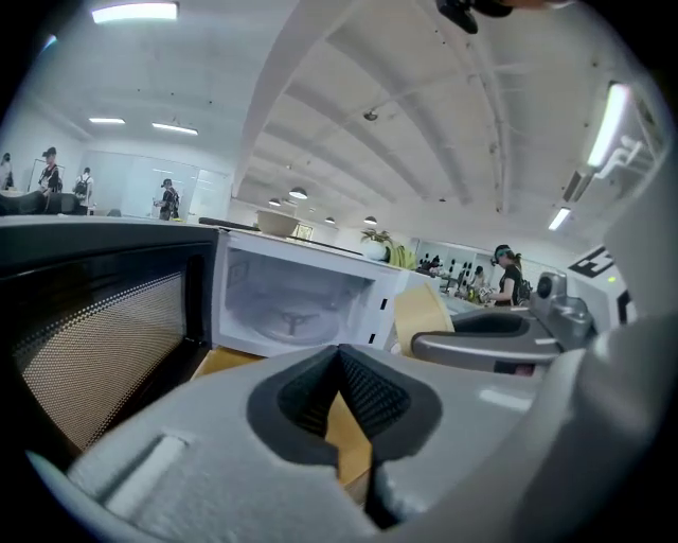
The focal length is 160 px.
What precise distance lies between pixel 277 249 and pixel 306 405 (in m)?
0.235

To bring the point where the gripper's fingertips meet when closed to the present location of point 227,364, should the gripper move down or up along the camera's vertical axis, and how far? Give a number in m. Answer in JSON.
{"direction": "down", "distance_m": 0.139}

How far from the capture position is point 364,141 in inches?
123.89

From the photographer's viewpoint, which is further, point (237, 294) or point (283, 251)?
point (237, 294)

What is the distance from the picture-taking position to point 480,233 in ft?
14.092

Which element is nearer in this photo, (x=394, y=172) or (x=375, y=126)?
(x=375, y=126)

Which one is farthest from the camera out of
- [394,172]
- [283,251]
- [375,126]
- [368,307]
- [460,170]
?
[394,172]

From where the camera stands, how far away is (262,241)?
253mm

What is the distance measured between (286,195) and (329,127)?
3.614 m

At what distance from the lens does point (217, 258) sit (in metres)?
0.238

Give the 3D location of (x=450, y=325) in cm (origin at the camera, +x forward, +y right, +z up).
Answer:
(10.6, 8.7, -4.6)

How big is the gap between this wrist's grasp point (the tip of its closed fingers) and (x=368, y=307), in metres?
0.205

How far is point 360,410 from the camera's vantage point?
7.4 centimetres

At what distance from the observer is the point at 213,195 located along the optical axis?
12.330 feet

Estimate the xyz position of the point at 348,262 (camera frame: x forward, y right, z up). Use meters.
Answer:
(0.279, 0.017, 0.007)

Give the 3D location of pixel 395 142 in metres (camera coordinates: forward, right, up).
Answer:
(2.938, 1.275, 2.766)

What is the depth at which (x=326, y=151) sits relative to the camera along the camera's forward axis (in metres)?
3.729

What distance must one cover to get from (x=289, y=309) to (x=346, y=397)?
0.365m

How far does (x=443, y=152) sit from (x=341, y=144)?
239.2 cm

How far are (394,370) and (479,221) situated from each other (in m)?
6.478

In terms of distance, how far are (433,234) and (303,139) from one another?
5075mm

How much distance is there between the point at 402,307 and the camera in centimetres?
14.3

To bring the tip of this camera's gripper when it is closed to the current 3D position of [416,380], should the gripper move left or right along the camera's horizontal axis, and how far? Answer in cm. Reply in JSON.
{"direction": "right", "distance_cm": 2.4}

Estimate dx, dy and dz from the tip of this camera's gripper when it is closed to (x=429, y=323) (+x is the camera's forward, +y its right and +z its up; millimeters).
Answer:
(5, 66, 7)

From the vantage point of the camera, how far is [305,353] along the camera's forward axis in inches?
3.71

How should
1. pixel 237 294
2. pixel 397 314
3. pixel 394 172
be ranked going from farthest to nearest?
pixel 394 172
pixel 237 294
pixel 397 314

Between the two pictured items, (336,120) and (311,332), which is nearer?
(311,332)
